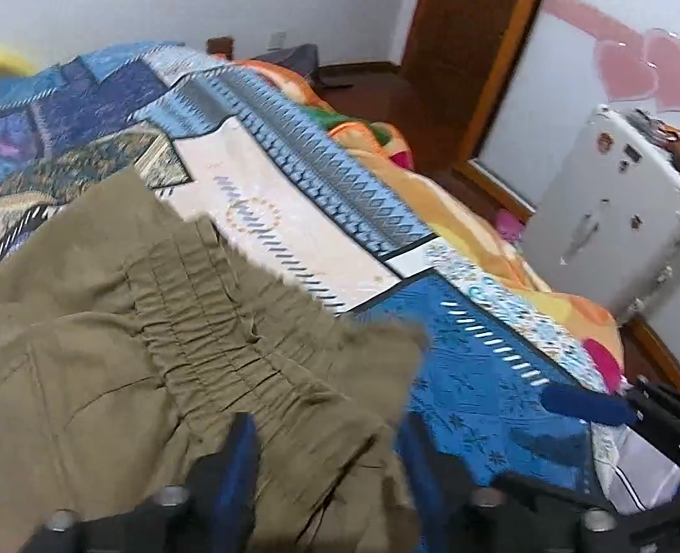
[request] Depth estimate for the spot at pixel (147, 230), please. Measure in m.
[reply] 0.257 m
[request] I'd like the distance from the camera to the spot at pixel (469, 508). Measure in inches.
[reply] 2.6 in
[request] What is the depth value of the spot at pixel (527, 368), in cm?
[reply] 27.4 cm
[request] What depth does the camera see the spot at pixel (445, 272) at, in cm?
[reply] 35.2 cm
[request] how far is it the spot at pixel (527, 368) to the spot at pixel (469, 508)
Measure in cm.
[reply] 24.0 cm
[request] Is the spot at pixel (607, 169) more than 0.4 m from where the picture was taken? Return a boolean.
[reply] True
